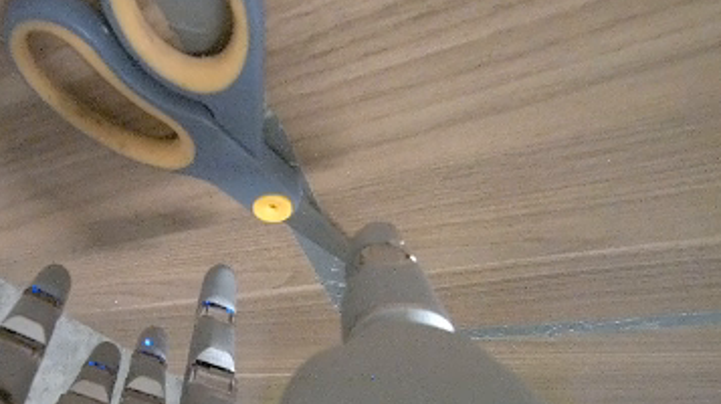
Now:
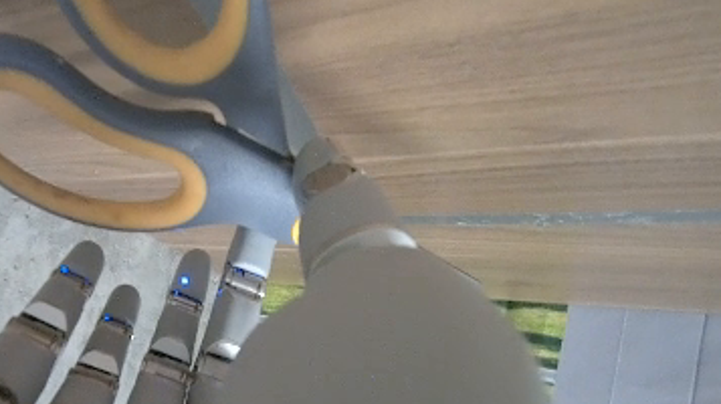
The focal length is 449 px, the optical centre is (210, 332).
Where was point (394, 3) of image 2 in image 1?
[421, 132]
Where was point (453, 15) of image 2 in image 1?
[473, 140]
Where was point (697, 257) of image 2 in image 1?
[707, 361]
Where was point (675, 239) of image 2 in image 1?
[683, 343]
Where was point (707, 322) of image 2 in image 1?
out of view
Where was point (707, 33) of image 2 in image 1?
[698, 148]
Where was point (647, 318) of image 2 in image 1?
out of view
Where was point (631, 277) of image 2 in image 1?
[643, 386]
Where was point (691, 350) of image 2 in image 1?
out of view
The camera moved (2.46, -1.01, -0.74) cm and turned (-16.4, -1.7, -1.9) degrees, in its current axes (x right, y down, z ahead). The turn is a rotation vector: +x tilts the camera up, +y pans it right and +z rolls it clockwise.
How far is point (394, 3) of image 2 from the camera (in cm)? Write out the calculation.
Match in image 1: (421, 132)
Lens distortion: small, but non-square pixels can throw off triangulation
Depth ≈ 14.0 cm
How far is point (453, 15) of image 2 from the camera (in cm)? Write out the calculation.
Match in image 1: (473, 140)
Lens distortion: small, but non-square pixels can throw off triangulation
Depth ≈ 14.1 cm
